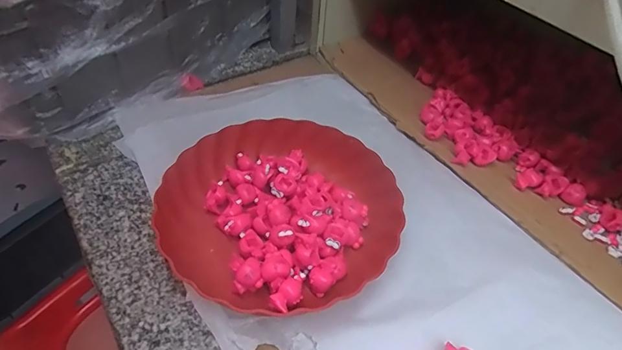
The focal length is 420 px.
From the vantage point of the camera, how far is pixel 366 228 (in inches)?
17.99

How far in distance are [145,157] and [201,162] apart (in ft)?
0.350

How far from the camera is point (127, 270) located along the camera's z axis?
16.56 inches

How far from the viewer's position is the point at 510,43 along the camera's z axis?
25.55 inches

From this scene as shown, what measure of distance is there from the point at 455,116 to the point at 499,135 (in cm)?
6.1

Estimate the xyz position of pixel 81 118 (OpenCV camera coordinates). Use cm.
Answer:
(-29.8, -7.4, 54.5)

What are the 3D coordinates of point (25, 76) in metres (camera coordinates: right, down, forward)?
(-0.316, -0.109, 0.464)

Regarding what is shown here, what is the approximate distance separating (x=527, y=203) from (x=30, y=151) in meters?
0.882

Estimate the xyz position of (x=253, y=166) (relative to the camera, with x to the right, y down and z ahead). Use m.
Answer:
(-0.068, -0.010, 0.492)

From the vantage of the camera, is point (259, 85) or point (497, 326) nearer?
point (497, 326)

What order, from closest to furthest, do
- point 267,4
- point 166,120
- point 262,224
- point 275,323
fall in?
point 275,323
point 262,224
point 166,120
point 267,4

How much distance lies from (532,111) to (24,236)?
0.711 m

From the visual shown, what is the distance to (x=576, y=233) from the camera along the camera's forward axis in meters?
0.465

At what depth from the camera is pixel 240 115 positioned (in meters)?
0.579

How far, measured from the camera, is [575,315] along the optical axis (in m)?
0.394

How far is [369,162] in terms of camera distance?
47.8 cm

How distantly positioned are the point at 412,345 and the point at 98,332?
96.7 centimetres

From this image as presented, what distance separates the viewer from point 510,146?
527 mm

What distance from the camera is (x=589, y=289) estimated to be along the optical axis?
41.7 cm

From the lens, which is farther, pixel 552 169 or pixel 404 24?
pixel 404 24

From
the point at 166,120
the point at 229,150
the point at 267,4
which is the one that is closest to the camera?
the point at 229,150

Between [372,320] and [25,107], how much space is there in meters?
0.456
